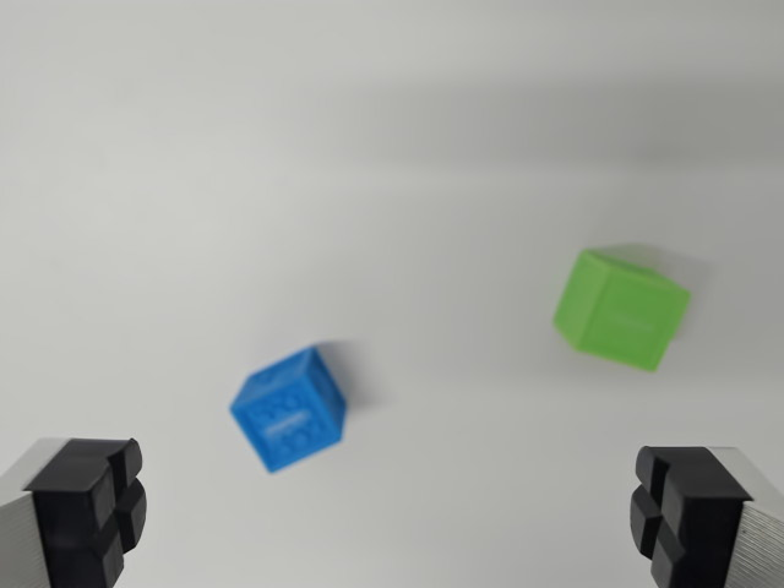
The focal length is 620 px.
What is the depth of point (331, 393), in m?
0.422
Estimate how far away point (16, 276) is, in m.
0.423
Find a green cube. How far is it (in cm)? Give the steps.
Pixel: (620, 309)
Edges: (564, 290), (675, 333)
Size in the image = √((675 - 564)² + (333 - 290)²) = 119 px
Physical size ≈ 7.4 cm
Distance = focal length × physical size / size in the image = 620 × 7.4 / 119 = 38.6 cm
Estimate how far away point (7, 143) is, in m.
0.401
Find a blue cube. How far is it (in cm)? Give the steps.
Pixel: (290, 407)
Edges: (244, 433), (338, 386)
Size in the image = √((338 - 244)² + (433 - 386)²) = 105 px
Physical size ≈ 7.2 cm
Distance = focal length × physical size / size in the image = 620 × 7.2 / 105 = 42.5 cm
